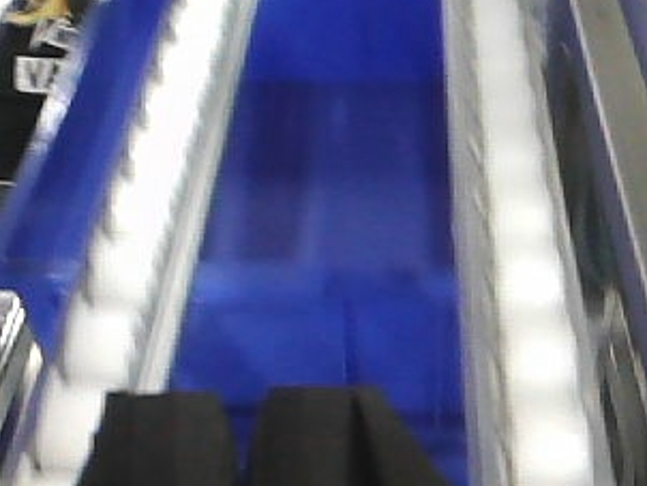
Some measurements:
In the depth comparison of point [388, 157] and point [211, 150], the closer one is point [211, 150].
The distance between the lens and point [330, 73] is 1.15 m.
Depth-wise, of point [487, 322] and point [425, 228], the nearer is point [487, 322].
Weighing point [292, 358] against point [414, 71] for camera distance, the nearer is point [292, 358].
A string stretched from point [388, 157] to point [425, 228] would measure 0.12 m.
